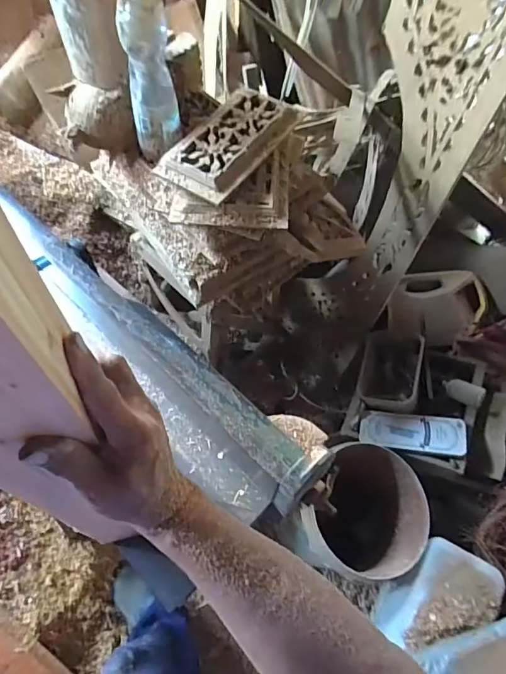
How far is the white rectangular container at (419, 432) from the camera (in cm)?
113.8
